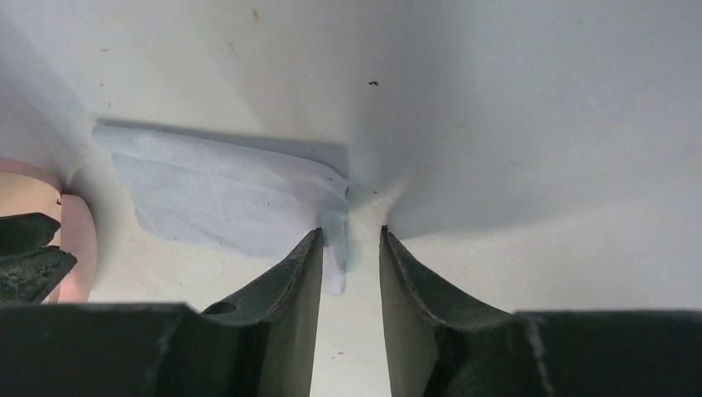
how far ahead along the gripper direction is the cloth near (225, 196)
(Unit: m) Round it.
0.03 m
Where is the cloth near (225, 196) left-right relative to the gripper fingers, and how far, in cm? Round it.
6 cm left
